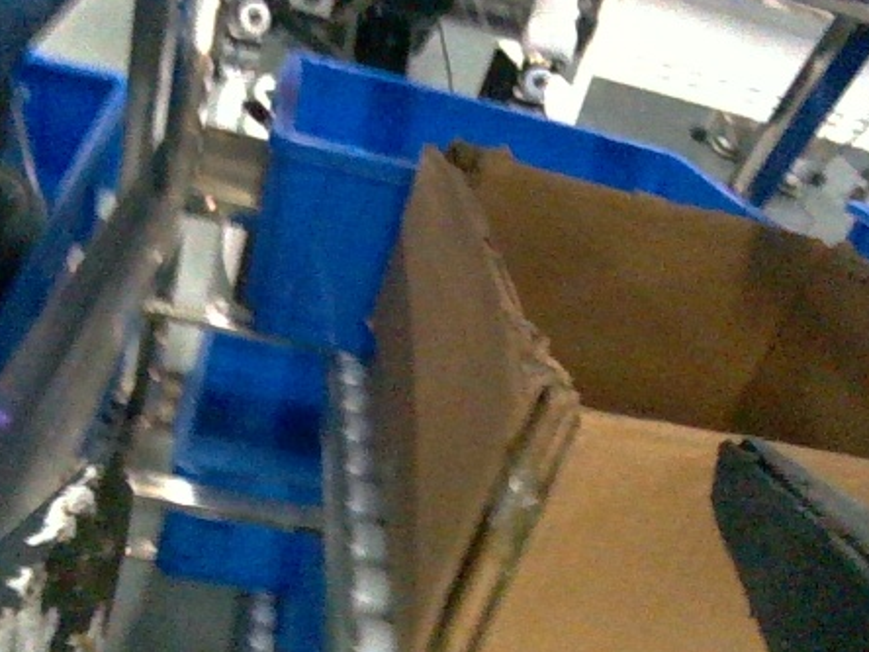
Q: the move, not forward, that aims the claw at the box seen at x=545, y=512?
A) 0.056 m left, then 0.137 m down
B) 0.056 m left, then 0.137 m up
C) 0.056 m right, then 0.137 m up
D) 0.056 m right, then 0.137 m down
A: D
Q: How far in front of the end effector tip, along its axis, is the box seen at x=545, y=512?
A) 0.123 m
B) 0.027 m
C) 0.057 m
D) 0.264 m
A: A
